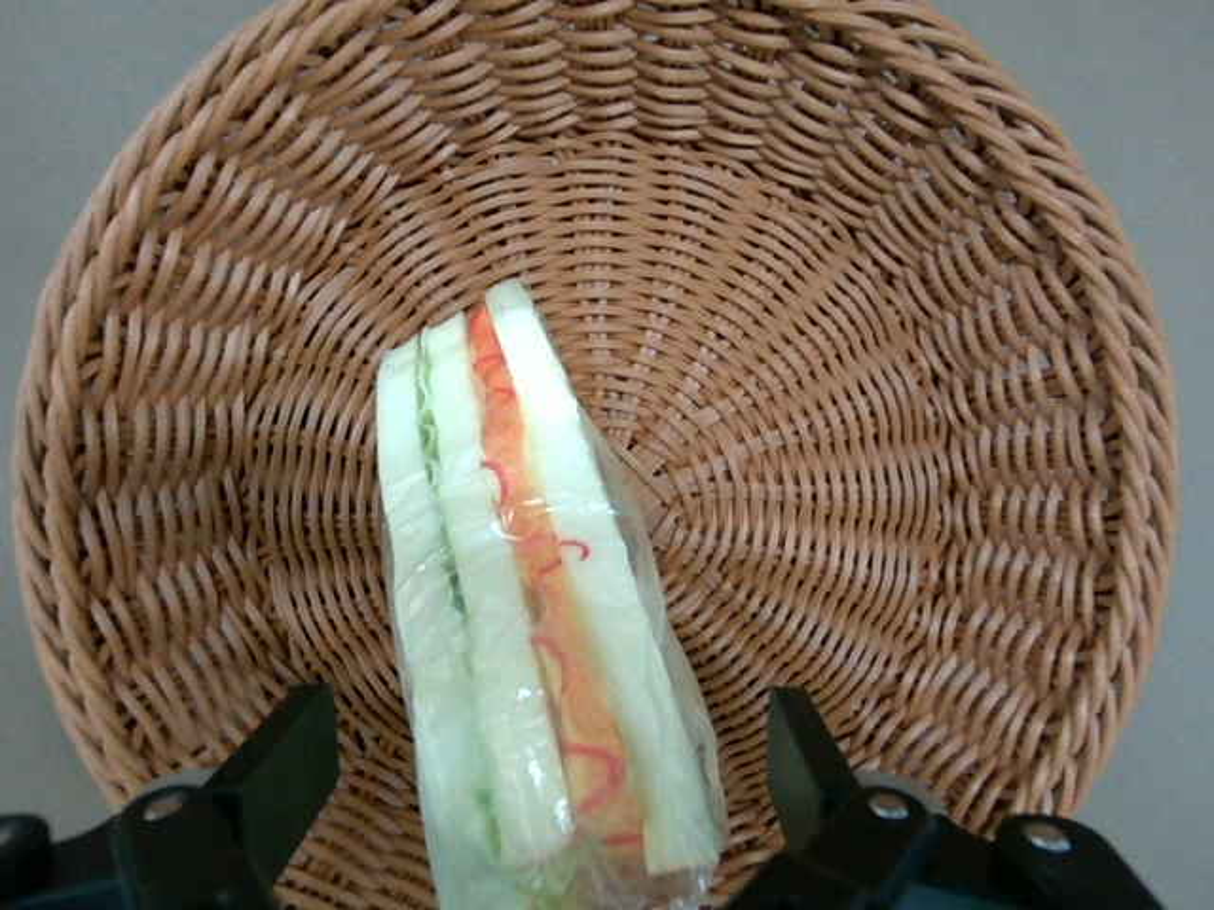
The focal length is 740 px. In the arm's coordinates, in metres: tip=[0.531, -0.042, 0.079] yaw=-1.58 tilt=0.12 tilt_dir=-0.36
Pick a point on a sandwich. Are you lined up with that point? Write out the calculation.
Sandwich: pixel (533, 607)
Where the gripper would land: (557, 700)
Error right in the image: about -0.003 m
Error up in the image: about 0.027 m
Image right, in the arm's axes = (cos(yaw), sin(yaw)) = (cos(-1.58), sin(-1.58)) = (-0.009, -1.000)
Image up, in the arm's axes = (-sin(yaw), cos(yaw)) = (1.000, -0.009)
Move = error right * image right + error up * image up = -0.003 * (-0.009, -1.000) + 0.027 * (1.000, -0.009) = (0.027, 0.003) m
Target = tip + move = (0.531, -0.042) + (0.027, 0.003) = (0.558, -0.039) m
Length of the move = sqrt(0.027^2 + 0.003^2) = 0.027 m
Lined up (within 0.02 m)? 0.027 >= 0.02, so no
